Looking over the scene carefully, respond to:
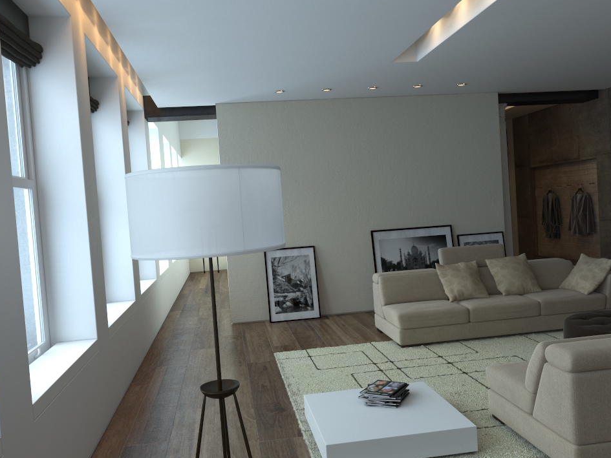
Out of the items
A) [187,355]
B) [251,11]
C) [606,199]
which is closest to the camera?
[251,11]

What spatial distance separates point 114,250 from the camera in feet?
19.5

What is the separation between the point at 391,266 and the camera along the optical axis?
800cm

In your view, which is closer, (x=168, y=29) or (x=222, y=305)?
(x=168, y=29)

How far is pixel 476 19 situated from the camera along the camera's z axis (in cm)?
480

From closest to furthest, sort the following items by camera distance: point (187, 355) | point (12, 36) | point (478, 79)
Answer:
1. point (12, 36)
2. point (187, 355)
3. point (478, 79)

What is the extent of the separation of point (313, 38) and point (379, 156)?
324cm

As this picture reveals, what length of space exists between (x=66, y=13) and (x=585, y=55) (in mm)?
5342

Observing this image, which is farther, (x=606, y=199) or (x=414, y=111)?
(x=606, y=199)

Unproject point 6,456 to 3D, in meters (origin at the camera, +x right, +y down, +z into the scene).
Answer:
(-1.25, 0.95, 2.39)

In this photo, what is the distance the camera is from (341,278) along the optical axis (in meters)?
8.02

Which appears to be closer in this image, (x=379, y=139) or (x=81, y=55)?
(x=81, y=55)

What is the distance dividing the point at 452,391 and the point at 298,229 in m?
3.87

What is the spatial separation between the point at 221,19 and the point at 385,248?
14.7 feet

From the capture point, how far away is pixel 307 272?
7.86m

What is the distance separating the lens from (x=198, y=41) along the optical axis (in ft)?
16.0

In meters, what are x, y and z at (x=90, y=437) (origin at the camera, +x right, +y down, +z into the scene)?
(-1.41, 1.37, 3.75)

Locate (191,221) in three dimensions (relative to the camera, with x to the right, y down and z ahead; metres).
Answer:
(-0.45, -0.03, 2.29)

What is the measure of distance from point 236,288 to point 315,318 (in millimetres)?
1142

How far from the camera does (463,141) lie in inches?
323

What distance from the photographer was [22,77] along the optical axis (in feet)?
13.1

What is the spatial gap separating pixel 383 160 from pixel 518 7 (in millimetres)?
3637

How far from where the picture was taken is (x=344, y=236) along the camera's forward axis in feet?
26.3
